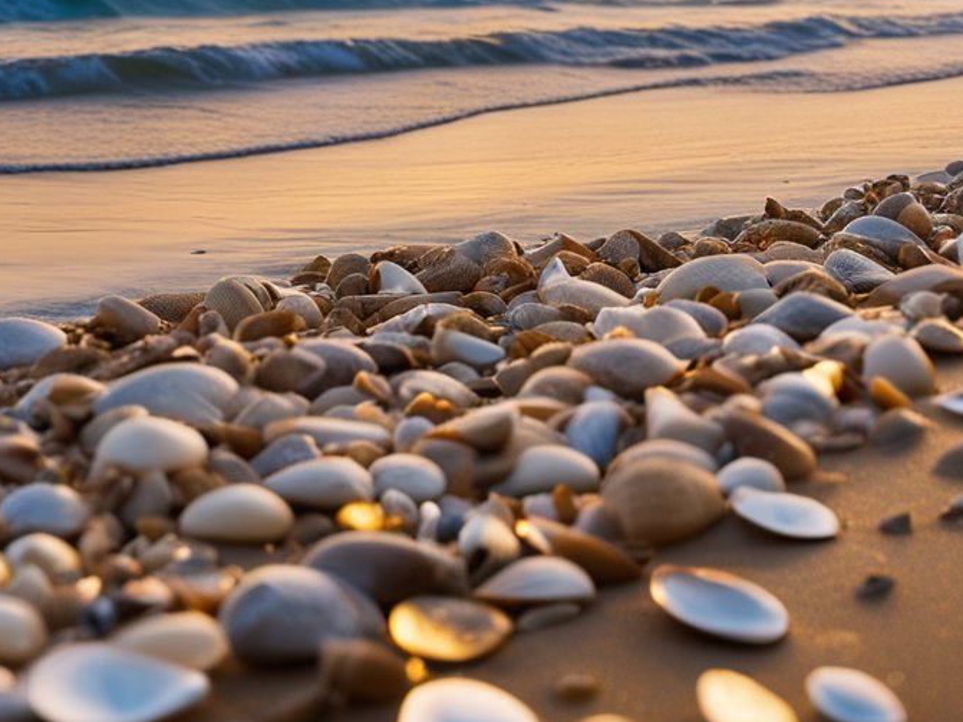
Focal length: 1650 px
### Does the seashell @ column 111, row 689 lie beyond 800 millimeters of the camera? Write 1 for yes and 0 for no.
0

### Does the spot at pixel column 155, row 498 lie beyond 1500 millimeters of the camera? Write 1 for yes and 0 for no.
0

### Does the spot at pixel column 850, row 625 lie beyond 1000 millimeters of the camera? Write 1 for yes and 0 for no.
0

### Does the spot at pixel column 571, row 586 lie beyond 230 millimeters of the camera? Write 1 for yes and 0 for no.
1

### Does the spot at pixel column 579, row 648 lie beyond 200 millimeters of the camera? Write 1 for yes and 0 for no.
1

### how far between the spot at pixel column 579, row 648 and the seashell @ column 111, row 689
14.3 centimeters.

